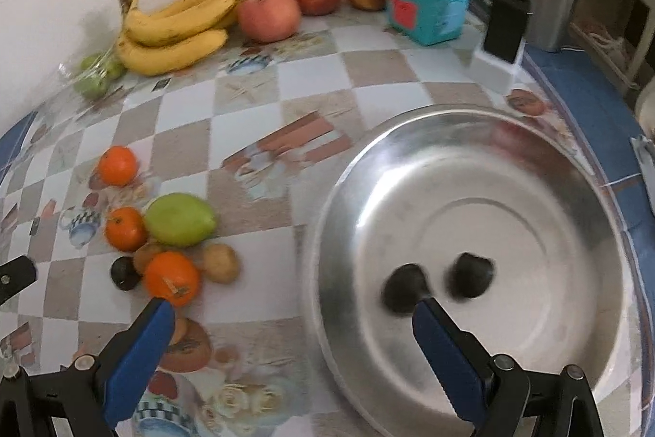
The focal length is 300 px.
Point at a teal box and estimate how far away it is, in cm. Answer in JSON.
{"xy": [430, 0], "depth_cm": 20.9}
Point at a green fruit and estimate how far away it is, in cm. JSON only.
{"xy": [180, 219], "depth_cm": 18.6}
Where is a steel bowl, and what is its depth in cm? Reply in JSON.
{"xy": [509, 200], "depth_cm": 17.5}
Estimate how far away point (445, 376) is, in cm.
7.6
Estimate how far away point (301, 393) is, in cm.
15.3
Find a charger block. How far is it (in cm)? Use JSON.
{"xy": [502, 36], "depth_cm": 17.8}
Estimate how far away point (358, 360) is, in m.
0.145
